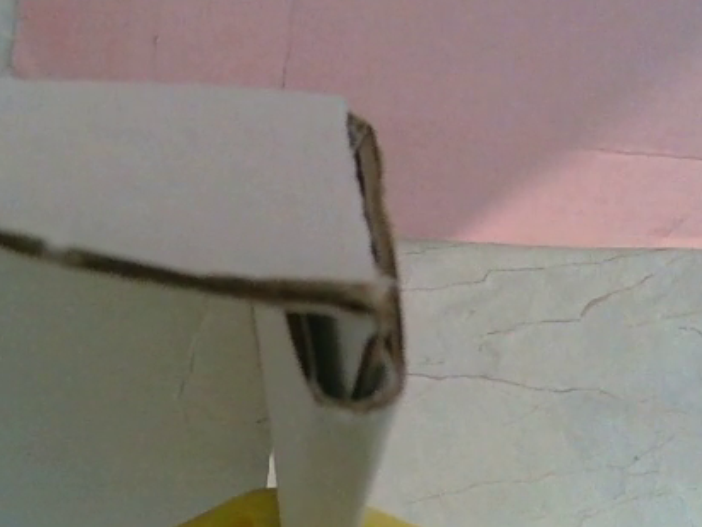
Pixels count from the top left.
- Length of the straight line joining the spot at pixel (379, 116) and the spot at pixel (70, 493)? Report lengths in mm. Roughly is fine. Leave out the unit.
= 118
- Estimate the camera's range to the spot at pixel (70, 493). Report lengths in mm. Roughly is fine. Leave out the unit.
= 147
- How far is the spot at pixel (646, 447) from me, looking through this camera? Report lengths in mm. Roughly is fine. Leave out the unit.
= 213
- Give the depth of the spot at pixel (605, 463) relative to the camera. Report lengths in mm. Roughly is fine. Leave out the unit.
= 207
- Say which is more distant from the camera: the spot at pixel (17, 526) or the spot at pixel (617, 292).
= spot at pixel (617, 292)
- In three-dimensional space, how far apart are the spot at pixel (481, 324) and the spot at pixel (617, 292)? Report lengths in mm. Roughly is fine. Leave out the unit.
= 47
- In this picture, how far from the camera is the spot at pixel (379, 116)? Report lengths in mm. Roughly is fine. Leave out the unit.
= 172
